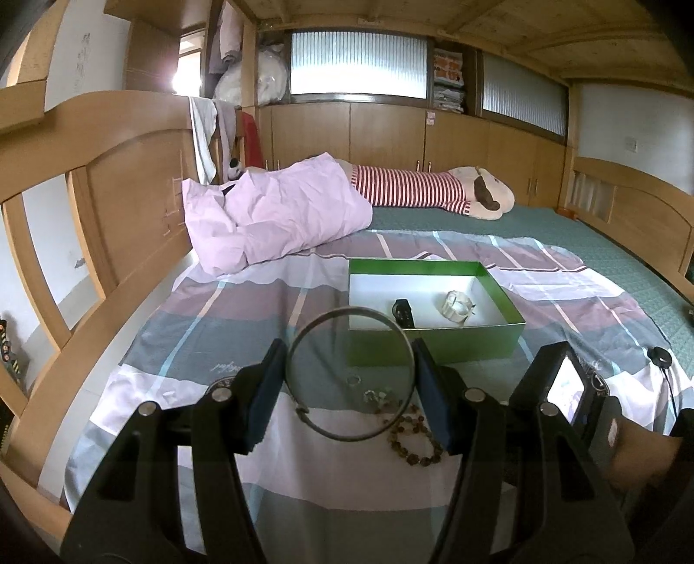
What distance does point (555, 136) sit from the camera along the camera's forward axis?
1155mm

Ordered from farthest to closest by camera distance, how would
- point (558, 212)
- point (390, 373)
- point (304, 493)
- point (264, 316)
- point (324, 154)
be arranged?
point (558, 212) → point (324, 154) → point (264, 316) → point (390, 373) → point (304, 493)

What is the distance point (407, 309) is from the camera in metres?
0.436

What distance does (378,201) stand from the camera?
1.073 metres

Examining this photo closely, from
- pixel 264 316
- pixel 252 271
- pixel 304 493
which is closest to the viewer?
pixel 304 493

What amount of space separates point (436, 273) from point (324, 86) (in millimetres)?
1149

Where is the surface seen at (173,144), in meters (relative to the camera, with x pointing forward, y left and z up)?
(0.500, 0.433, 0.325)

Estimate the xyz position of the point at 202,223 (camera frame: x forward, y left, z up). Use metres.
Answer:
(0.564, 0.348, 0.125)

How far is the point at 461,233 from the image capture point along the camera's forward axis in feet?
2.805

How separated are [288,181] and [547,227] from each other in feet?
3.775

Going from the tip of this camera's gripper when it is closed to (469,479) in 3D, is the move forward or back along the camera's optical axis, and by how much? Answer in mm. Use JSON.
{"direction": "back", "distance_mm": 89}

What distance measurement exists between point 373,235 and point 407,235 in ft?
0.355

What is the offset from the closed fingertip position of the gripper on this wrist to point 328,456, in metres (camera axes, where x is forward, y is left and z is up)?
(0.114, 0.021, -0.165)

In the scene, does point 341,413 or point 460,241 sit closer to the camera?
point 341,413

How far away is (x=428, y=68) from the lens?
1.046m

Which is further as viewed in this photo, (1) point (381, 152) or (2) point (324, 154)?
(1) point (381, 152)

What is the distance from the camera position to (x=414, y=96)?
1.131 m

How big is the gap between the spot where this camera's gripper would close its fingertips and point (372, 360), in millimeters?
248

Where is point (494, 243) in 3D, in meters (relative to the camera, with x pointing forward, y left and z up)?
(0.768, -0.478, 0.103)

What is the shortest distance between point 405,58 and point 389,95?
24.8 centimetres

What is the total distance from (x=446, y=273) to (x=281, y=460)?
1.458 feet

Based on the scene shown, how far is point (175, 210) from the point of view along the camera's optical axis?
21.67 inches

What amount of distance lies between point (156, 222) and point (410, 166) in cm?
116.0

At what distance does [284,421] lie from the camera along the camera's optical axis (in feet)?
0.893

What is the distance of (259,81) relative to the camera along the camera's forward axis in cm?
95.9

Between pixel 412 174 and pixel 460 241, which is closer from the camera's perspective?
pixel 460 241

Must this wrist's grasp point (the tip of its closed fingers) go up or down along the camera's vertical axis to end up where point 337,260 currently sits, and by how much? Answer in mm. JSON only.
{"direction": "up", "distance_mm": 70}
